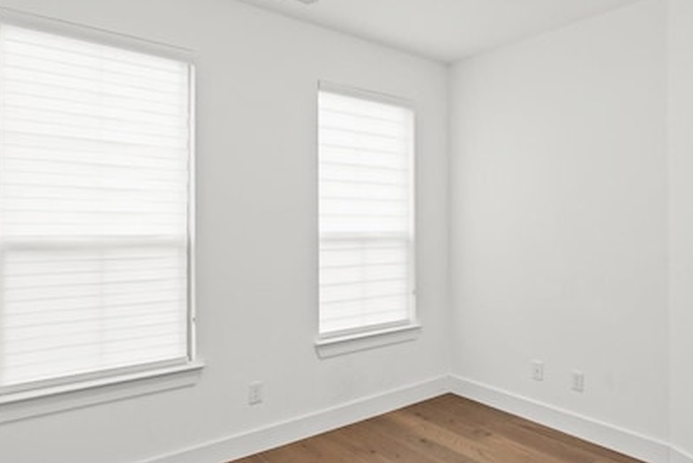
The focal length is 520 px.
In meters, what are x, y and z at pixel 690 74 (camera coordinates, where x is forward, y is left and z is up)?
(2.58, -1.86, 0.85)

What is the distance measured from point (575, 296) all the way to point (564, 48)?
168 centimetres

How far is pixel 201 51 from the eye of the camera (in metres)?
3.08

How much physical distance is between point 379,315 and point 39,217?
2230 mm

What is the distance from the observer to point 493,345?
12.8 ft

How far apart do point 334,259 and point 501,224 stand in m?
1.29

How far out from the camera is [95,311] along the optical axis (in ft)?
9.15

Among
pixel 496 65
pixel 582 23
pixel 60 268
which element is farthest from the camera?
pixel 496 65

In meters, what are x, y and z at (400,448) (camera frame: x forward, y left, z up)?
(3.24, -0.35, -1.35)

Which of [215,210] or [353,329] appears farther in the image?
[353,329]

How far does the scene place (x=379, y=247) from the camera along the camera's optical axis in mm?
3930

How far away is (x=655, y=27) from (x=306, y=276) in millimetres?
2639

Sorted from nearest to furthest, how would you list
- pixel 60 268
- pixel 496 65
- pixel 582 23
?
1. pixel 60 268
2. pixel 582 23
3. pixel 496 65

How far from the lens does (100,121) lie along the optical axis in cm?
279

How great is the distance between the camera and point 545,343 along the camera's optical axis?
3.51 m

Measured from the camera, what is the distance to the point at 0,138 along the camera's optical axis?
2.57 meters

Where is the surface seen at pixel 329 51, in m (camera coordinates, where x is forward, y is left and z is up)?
(3.59, 0.10, 1.24)

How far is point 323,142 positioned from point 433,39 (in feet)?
3.69

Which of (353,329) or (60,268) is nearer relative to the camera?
(60,268)

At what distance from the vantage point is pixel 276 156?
3358 millimetres

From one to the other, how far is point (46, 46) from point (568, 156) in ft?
9.92

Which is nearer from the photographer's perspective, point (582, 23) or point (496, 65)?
point (582, 23)

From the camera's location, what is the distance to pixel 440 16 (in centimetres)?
330
